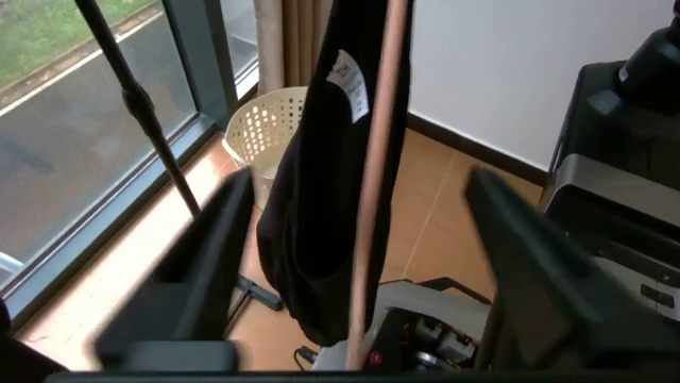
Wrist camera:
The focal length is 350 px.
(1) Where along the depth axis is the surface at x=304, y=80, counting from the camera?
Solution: 143.0 cm
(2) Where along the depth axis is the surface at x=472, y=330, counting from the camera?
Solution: 91.5 cm
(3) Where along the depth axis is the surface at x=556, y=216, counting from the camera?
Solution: 38.8 cm
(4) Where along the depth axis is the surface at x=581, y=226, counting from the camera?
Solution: 37.9 cm
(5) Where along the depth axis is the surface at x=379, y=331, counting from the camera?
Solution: 90.7 cm
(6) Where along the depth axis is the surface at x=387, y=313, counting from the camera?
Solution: 93.3 cm
